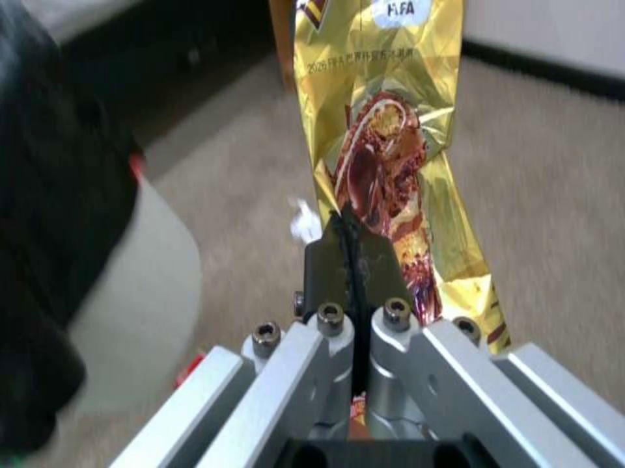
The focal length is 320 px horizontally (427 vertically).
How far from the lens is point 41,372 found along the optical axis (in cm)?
21.2

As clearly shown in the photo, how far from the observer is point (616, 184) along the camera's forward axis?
67.4 cm

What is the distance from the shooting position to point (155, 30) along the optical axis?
84.8cm

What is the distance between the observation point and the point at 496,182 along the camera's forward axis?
0.736 meters

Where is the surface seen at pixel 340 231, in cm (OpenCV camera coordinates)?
(1.1, -0.2, 13.3)

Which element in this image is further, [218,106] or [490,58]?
[218,106]

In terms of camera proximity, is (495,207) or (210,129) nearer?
(495,207)

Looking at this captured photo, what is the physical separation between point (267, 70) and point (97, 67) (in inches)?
23.97

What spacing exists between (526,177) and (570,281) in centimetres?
22.4

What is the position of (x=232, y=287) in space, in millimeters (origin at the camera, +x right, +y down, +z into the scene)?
(-178, 85, 699)

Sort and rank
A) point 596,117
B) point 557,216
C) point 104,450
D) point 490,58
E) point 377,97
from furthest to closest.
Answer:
point 490,58
point 596,117
point 557,216
point 104,450
point 377,97

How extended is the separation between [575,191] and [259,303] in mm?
704

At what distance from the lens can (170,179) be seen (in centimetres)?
96.0

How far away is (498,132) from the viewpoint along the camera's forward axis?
82.8 centimetres

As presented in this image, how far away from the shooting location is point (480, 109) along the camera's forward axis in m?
0.891

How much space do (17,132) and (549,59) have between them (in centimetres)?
105.2

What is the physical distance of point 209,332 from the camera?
2.121 feet

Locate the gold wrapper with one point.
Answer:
(384, 117)
